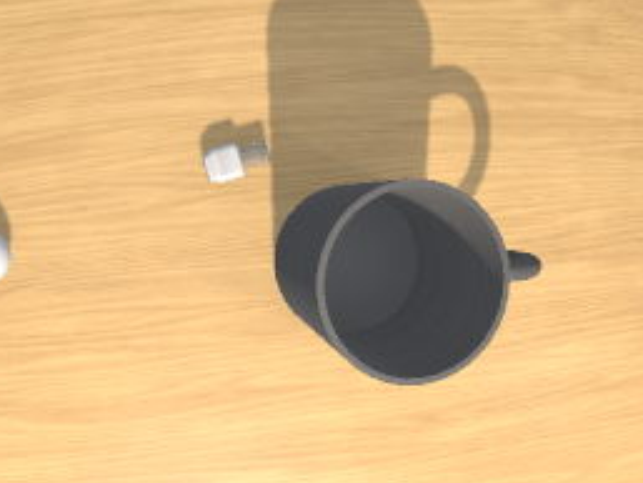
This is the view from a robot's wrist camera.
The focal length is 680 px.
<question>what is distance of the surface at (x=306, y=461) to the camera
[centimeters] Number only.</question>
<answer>37.4</answer>
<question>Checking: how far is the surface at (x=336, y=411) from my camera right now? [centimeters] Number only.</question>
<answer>37.6</answer>
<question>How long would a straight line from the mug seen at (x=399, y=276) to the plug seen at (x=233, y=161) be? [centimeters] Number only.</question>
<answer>11.0</answer>
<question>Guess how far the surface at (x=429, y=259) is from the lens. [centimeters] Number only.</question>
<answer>35.9</answer>
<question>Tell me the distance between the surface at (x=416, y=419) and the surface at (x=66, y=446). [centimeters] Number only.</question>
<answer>20.0</answer>
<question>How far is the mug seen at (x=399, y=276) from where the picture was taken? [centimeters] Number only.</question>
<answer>37.5</answer>
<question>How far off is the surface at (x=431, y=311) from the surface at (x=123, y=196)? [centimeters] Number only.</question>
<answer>16.7</answer>
